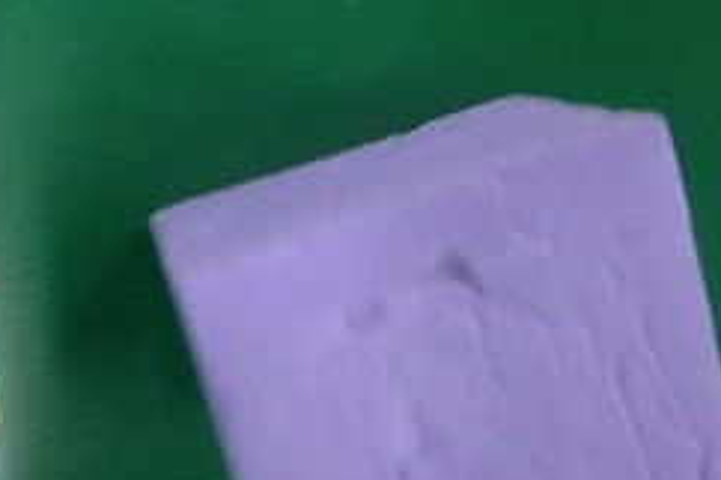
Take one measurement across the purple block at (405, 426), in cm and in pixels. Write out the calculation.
Actual span ≈ 6.0 cm
Endpoints: (235, 479), (713, 332)
Apparent span = √((713 − 235)² + (479 − 332)²) = 500 px
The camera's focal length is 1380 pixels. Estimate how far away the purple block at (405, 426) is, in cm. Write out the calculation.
Distance from the camera = focal length × actual span / apparent span = 1380 × 6.0 / 500 = 16.6 cm
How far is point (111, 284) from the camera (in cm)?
20.9
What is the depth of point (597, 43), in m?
0.213
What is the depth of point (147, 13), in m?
0.207
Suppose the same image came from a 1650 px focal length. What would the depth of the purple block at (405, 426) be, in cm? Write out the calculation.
Distance from the camera = focal length × actual span / apparent span = 1650 × 6.0 / 500 = 19.8 cm
